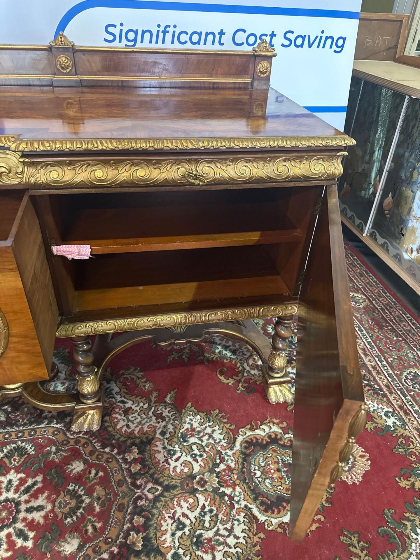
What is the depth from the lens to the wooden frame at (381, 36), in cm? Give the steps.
Edge pixels: (357, 36), (406, 36)
Actual size across the line of sight ≈ 27.9 cm
Apparent size = 406 − 357 = 49 px
Focal length ≈ 380 px
Depth = focal length × actual size / apparent size = 380 × 27.9 / 49 = 216.4 cm
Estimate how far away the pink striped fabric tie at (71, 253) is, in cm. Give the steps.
Edge pixels: (51, 252), (91, 251)
Actual size across the line of sight ≈ 8.6 cm
Apparent size = √((91 − 51)² + (252 − 251)²) = 40 px
Depth = focal length × actual size / apparent size = 380 × 8.6 / 40 = 81.7 cm
